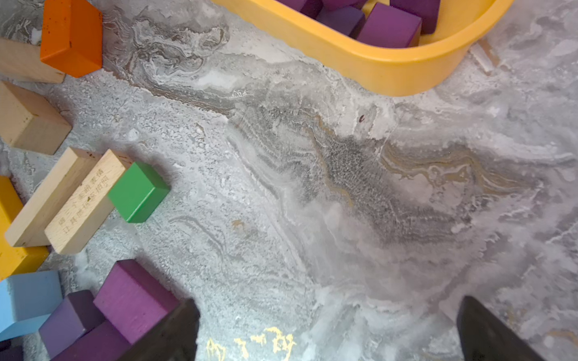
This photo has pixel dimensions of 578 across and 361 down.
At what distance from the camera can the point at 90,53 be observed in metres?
0.256

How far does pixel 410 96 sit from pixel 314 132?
0.067 m

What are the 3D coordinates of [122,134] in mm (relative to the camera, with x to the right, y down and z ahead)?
(-135, -37, 244)

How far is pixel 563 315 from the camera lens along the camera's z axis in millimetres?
126

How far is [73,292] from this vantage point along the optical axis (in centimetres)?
22.0

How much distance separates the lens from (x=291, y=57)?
20.1 cm

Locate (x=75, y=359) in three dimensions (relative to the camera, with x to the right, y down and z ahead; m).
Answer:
(-0.131, 0.102, 0.197)

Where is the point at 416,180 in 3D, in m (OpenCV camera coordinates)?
(0.078, 0.000, 0.159)

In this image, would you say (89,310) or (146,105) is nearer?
(89,310)

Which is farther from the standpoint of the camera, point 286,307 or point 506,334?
point 286,307

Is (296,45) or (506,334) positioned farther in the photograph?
(296,45)

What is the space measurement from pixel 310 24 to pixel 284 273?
135mm

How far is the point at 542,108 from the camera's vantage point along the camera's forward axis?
139mm

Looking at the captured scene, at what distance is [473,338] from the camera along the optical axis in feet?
0.282

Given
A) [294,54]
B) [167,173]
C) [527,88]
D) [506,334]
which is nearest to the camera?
[506,334]

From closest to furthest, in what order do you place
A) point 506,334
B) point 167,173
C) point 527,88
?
point 506,334
point 527,88
point 167,173

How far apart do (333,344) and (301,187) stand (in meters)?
0.088

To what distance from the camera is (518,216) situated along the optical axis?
138 millimetres

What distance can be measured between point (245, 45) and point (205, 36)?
39mm

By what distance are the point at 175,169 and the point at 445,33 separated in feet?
0.694

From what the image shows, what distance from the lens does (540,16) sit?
0.145 m

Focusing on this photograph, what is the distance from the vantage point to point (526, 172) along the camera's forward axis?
0.454 ft
